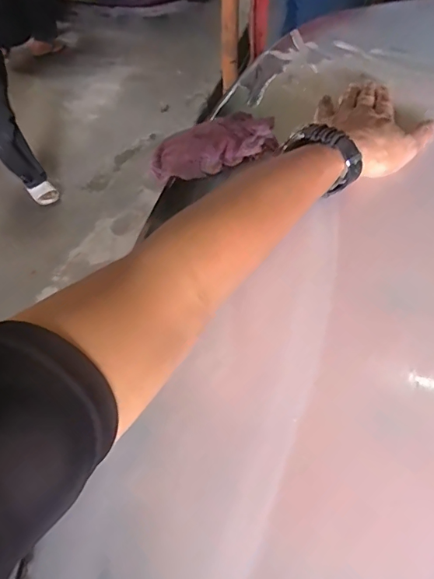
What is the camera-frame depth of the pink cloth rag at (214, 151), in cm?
45.6
